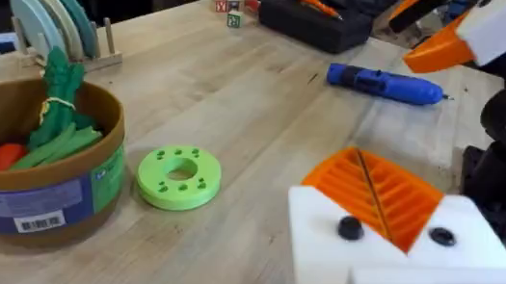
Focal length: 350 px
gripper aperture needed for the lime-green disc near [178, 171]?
Around 3.3 inches
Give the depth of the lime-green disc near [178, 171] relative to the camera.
Around 15.8 inches
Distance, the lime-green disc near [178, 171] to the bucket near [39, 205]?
Around 6.1 inches
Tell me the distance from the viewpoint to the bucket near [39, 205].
Around 10.3 inches
